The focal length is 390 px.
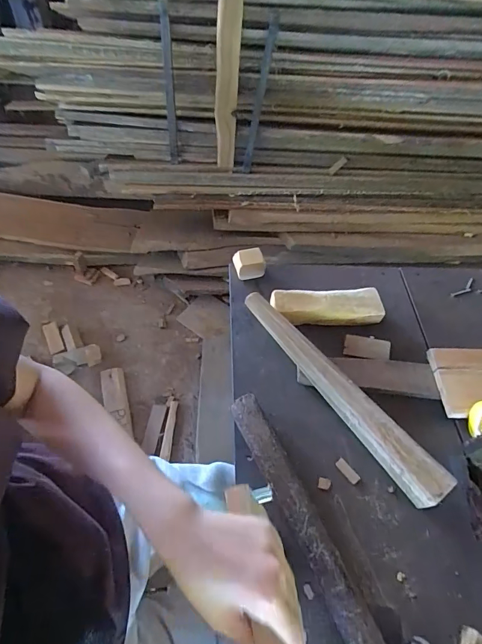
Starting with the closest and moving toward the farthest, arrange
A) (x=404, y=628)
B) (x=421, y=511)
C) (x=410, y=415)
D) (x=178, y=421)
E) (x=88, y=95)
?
(x=404, y=628), (x=421, y=511), (x=410, y=415), (x=178, y=421), (x=88, y=95)

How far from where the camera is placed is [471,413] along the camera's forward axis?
52.9cm

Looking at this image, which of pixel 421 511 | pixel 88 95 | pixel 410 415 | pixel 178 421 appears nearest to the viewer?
pixel 421 511

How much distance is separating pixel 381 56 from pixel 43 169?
4.769ft

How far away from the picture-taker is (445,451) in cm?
54.4

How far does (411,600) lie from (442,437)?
21.1 centimetres

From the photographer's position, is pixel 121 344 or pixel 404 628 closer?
pixel 404 628

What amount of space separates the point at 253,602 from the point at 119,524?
26.4cm

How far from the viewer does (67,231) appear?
66.73 inches

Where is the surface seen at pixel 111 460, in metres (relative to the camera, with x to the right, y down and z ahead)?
(-0.118, 0.125, 0.350)

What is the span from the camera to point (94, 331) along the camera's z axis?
58.93 inches

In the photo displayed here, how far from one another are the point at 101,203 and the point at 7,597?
1.67 metres

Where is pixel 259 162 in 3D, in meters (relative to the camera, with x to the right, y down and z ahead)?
(0.070, -0.608, 1.471)

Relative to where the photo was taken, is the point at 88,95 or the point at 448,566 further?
the point at 88,95

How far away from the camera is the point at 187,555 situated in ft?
0.97

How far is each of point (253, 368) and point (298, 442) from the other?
0.13 meters

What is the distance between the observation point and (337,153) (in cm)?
147.0

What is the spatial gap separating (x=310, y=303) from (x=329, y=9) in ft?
4.22

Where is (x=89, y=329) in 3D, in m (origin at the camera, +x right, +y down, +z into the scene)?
(-0.590, 0.029, 1.500)

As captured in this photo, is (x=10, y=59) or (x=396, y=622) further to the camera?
(x=10, y=59)

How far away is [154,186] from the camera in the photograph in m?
1.44

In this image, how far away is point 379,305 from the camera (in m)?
0.61

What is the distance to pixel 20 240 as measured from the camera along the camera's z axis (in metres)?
1.57
